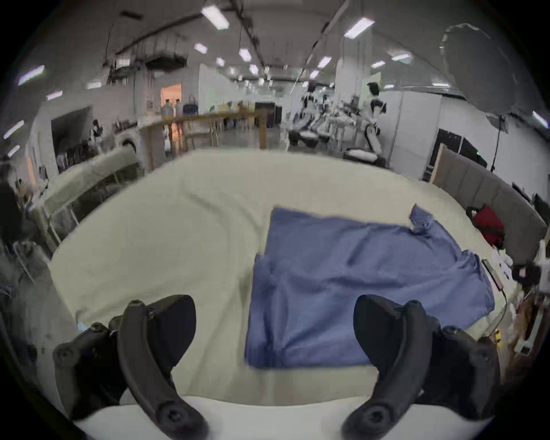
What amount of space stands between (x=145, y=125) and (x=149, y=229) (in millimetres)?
2152

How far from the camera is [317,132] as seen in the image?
4.173 meters

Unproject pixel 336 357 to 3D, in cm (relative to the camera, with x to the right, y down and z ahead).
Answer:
(7.8, 17.6, 15.1)

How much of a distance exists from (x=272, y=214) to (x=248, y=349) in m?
0.292

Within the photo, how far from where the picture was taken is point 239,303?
0.704 ft

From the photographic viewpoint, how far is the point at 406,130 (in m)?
2.114

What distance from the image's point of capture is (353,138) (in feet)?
13.639

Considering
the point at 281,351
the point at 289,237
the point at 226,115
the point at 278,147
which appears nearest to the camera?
the point at 281,351

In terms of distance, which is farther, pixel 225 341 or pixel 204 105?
pixel 204 105

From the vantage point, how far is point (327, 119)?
3999mm

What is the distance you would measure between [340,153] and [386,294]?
382.2 centimetres

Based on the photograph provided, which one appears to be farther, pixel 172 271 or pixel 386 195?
pixel 386 195

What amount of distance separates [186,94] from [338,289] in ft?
25.250

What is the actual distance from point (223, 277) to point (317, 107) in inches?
155.43

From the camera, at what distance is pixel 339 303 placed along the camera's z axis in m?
0.217

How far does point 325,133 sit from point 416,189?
4222 mm

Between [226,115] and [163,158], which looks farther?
[163,158]

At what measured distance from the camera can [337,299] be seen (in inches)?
8.74

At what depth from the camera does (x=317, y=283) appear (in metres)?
0.245

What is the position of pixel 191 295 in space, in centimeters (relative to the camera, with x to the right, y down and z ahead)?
(-12.9, 11.6, 21.3)

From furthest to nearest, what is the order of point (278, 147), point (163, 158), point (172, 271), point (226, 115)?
point (278, 147), point (163, 158), point (226, 115), point (172, 271)

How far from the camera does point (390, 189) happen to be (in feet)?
2.145

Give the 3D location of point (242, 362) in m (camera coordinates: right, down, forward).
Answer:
(-0.039, 0.172, 0.146)
